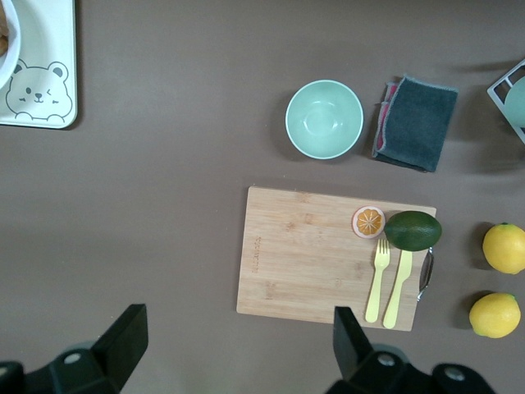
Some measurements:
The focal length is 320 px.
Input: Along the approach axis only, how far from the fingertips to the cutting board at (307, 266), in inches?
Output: ~15.6 in
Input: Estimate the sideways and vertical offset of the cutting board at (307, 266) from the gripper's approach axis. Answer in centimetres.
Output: Right: 9.1 cm and down: 10.9 cm
